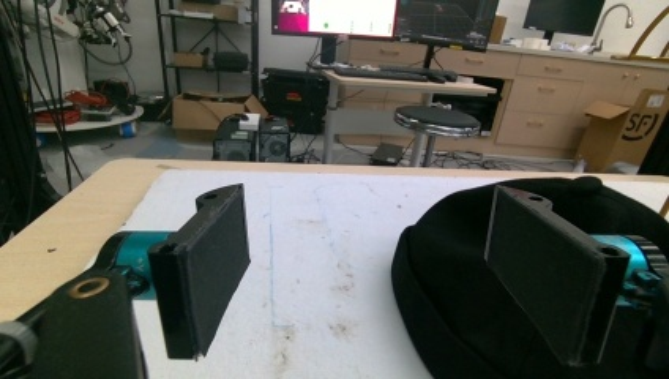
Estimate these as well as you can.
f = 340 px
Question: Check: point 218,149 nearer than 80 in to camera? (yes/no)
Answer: yes

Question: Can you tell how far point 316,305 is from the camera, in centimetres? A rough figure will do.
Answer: 24 cm.

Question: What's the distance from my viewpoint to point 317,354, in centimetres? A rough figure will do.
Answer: Roughly 20 cm.

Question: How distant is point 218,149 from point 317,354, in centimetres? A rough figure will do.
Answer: I get 140 cm.

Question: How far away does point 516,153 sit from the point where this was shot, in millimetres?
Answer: Approximately 2899 mm.

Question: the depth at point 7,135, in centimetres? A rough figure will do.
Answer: I'd estimate 96 cm.

